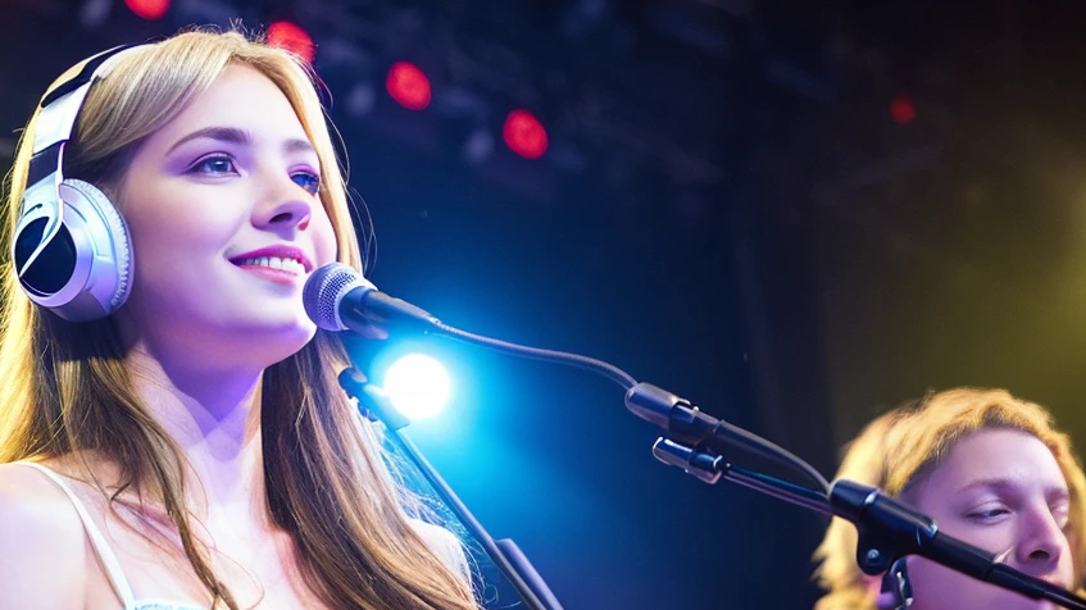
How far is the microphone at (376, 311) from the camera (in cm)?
181.6
